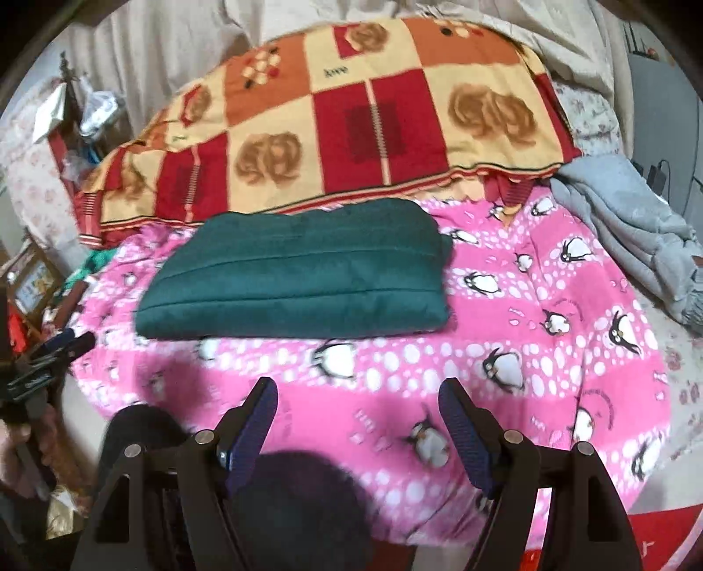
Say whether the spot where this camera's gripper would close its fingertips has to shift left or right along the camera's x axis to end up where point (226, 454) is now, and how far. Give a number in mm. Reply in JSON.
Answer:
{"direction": "left", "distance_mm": 38}

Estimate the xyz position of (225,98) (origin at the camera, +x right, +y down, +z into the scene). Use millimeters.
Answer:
(-367, -606, 528)

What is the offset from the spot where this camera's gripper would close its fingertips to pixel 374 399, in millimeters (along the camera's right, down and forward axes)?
(19, 52, 133)

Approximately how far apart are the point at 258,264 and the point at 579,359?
1.280 ft

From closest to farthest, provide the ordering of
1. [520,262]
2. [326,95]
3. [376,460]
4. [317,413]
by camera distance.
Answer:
[376,460] → [317,413] → [520,262] → [326,95]

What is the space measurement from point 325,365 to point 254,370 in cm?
9.1

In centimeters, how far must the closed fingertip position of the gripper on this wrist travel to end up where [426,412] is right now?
14.7

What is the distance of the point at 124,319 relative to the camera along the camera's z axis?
443mm

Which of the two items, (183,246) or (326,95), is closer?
(183,246)

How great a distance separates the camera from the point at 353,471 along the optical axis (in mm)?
230

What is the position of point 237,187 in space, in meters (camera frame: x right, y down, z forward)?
(-0.306, -0.325, 0.612)

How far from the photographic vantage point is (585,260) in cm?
25.4

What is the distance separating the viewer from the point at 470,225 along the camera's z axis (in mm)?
478

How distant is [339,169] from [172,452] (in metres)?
0.59

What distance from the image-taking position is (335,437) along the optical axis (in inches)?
9.77

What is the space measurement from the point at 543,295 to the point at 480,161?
0.31 m

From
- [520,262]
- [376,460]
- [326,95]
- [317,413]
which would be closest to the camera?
[376,460]

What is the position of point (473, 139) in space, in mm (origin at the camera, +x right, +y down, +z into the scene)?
(246, -354, 438)

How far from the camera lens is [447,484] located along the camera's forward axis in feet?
0.68

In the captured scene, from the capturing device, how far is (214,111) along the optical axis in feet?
1.80

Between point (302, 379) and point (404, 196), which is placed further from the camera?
point (404, 196)

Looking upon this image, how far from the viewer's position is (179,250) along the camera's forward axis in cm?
39.4

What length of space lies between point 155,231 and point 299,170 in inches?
18.44

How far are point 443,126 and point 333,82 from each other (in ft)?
0.92

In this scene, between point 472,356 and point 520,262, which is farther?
point 520,262

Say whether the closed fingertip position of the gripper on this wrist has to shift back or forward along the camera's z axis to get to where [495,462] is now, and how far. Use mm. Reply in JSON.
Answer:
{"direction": "back", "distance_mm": 69}

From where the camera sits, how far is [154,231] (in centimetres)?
60.8
